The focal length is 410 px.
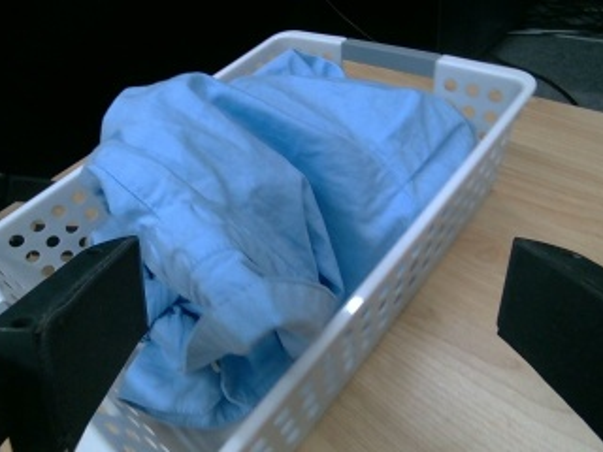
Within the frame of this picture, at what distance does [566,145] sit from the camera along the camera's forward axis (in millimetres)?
319

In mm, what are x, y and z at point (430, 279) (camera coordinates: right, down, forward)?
(81, 34, 260)

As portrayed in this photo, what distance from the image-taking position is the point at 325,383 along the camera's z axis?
18.6cm

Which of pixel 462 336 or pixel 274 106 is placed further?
pixel 462 336

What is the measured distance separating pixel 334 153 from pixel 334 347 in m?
0.096

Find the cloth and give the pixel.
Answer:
[264, 209]

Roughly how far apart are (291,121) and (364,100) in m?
0.055

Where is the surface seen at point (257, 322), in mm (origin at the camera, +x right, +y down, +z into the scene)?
(-15, 32, 133)

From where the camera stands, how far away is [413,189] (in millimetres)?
221

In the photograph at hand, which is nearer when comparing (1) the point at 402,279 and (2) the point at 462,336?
(1) the point at 402,279

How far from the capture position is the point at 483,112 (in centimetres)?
27.1

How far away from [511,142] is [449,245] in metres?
0.127

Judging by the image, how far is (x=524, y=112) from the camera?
352 millimetres

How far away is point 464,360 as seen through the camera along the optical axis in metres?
0.223

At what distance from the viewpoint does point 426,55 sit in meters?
0.282

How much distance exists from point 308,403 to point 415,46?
139.9 centimetres

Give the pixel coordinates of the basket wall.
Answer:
(415, 255)

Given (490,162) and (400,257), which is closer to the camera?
(400,257)

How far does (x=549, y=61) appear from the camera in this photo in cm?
146.7
